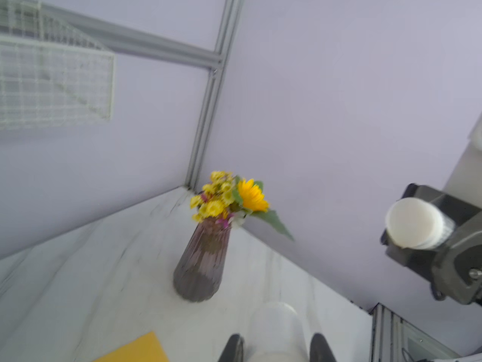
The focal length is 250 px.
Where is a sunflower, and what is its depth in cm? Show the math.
Position in the image: (250, 191)
Opposite edges: (248, 181), (257, 211)
Size in pixels = √((257 − 248)² + (211 − 181)²) = 31 px
Physical size ≈ 5.6 cm
Distance from the camera = focal length × physical size ÷ size in pixels = 250 × 5.6 ÷ 31 = 45.2 cm
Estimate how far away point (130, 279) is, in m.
0.529
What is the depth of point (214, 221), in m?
0.446
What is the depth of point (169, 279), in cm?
56.6
